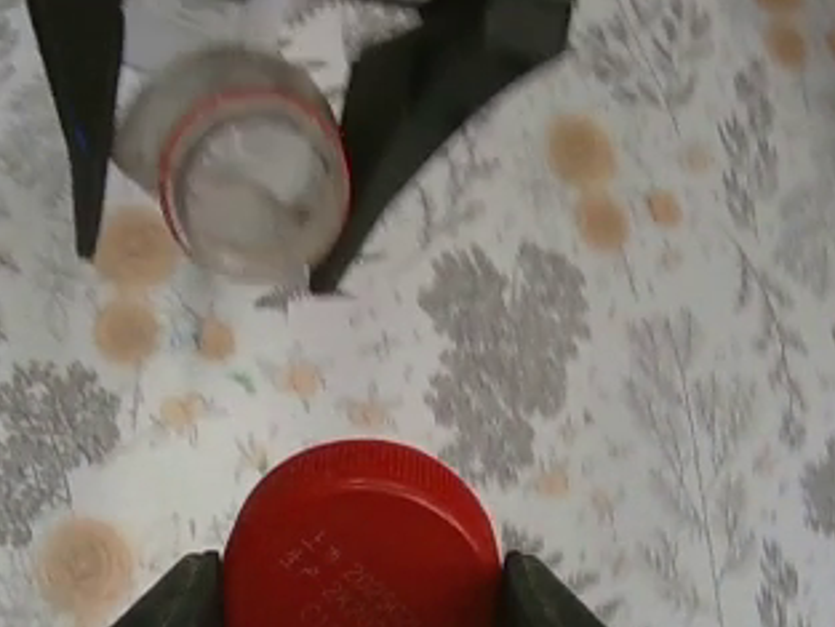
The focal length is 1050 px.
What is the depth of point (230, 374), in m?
0.477
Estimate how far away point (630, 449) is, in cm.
52.2
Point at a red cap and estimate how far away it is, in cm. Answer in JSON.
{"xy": [358, 553], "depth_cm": 13.8}
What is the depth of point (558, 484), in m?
0.508
